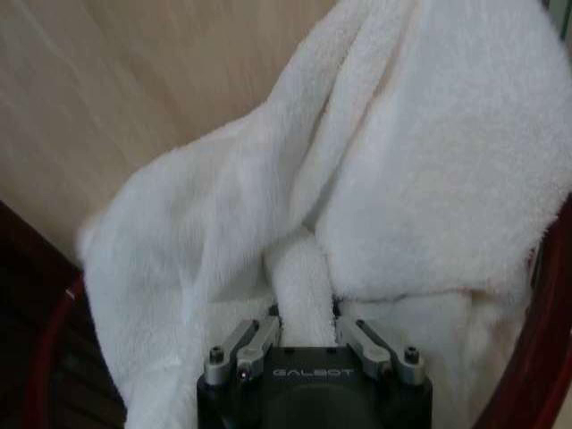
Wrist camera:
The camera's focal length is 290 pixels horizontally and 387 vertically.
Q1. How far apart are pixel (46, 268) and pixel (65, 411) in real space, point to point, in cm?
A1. 9.3

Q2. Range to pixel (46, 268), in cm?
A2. 25.5

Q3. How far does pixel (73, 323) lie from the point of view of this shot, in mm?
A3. 261

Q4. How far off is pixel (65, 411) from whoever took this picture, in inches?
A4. 9.1

